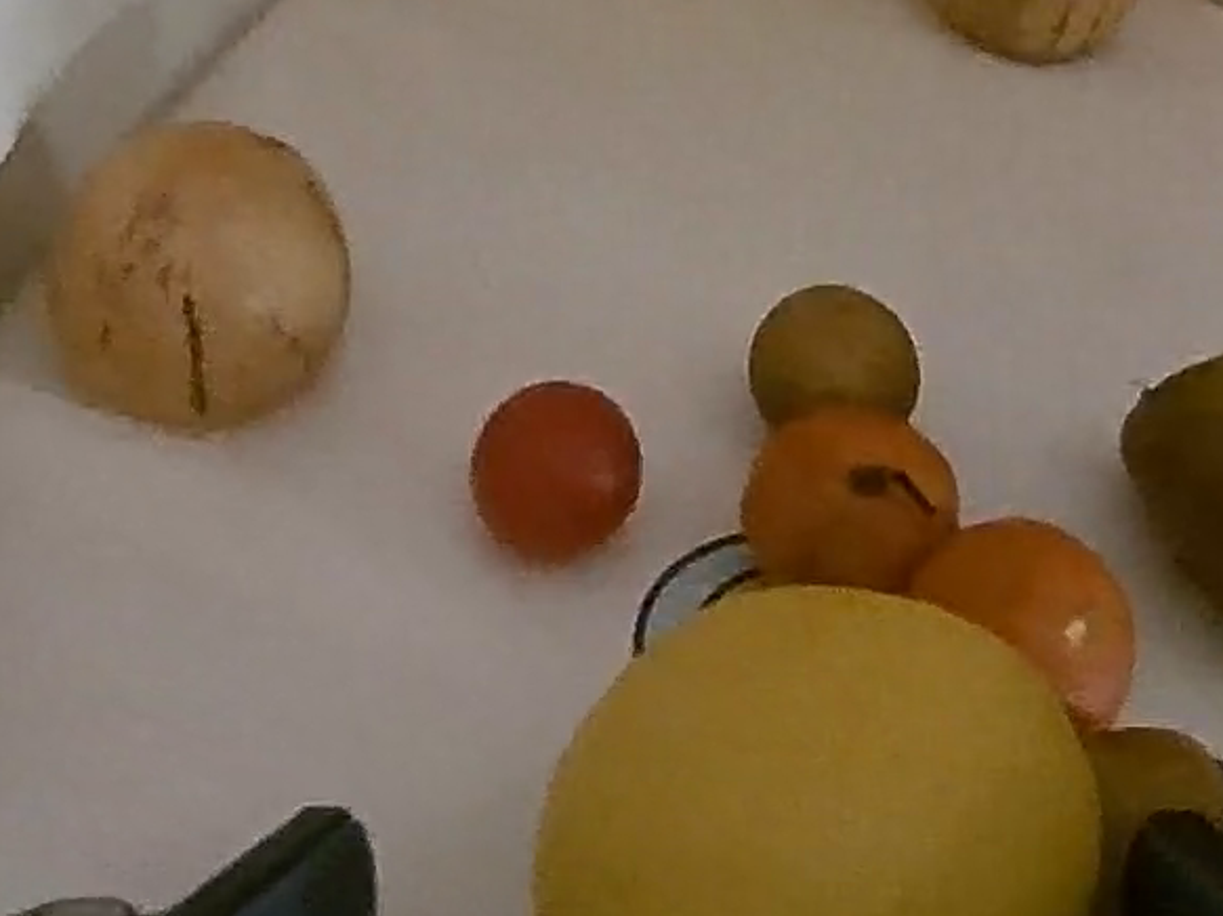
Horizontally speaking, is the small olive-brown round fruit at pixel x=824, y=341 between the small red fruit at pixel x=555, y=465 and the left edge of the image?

No.

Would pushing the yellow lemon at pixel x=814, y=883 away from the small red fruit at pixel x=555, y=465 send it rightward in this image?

Yes.

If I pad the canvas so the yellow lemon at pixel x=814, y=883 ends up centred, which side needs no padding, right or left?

Left.

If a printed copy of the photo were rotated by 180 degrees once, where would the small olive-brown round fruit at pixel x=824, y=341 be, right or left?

Left.

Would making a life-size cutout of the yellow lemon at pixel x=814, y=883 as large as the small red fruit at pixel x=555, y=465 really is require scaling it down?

Yes.

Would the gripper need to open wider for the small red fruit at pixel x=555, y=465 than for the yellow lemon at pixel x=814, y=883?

No.

